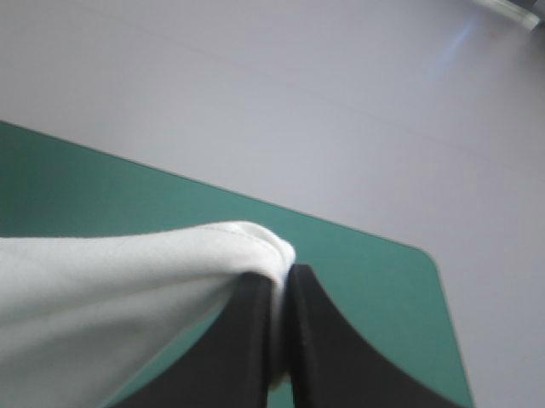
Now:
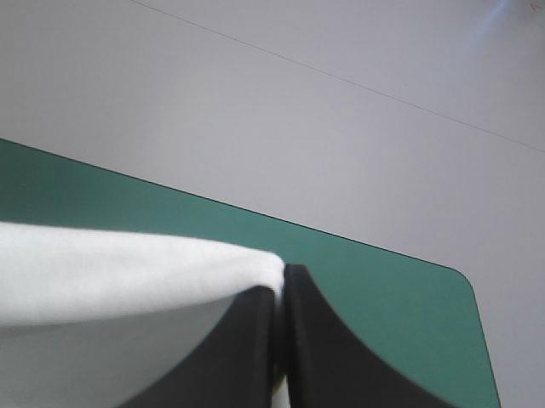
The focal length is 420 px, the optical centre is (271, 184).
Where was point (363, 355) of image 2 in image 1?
on the gripper
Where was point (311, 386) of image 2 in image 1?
on the gripper
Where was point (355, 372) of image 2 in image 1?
on the gripper
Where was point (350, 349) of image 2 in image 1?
on the gripper
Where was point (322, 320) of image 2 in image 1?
on the gripper
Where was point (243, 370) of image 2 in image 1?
on the gripper
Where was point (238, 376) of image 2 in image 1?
on the gripper
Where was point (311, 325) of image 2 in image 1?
on the gripper
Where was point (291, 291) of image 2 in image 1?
on the gripper
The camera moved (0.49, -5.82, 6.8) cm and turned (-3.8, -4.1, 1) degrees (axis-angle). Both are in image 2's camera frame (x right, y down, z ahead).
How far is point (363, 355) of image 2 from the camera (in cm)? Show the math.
In image 1: it moves with the camera, so can't triangulate
Estimated depth: about 7.5 cm
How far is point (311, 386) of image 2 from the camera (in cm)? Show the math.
In image 1: it moves with the camera, so can't triangulate
Estimated depth: about 6.4 cm
